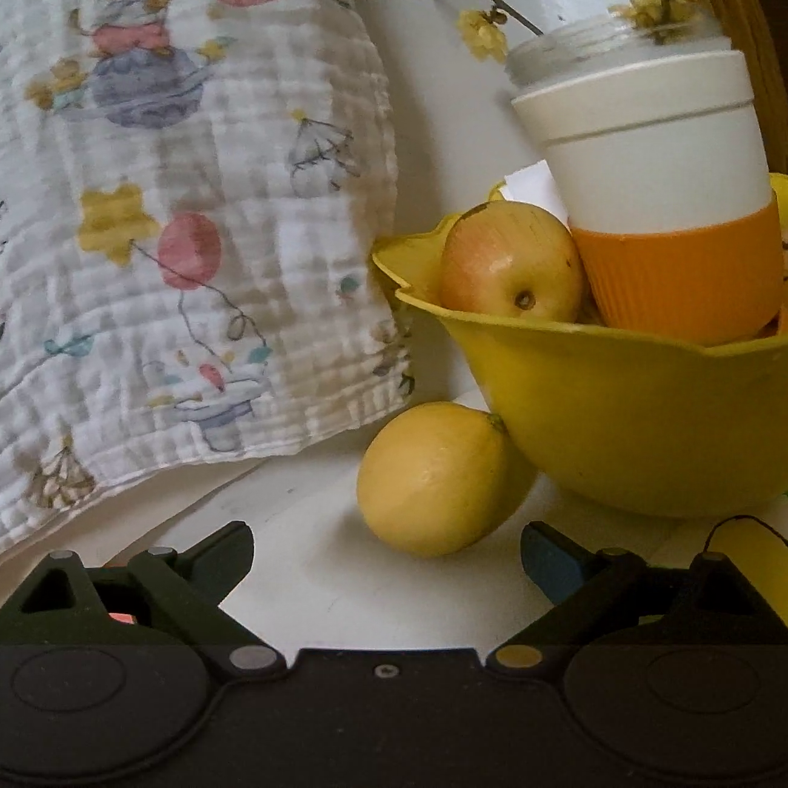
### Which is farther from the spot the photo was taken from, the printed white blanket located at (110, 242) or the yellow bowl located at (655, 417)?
The printed white blanket.

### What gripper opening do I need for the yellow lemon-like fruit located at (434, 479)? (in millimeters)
63 millimeters.

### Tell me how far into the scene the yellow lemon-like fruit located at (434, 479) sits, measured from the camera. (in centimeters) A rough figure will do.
15 centimeters.

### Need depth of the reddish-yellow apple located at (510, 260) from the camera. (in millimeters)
140 millimeters.

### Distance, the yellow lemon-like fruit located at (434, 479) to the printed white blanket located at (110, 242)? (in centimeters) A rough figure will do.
14 centimeters.

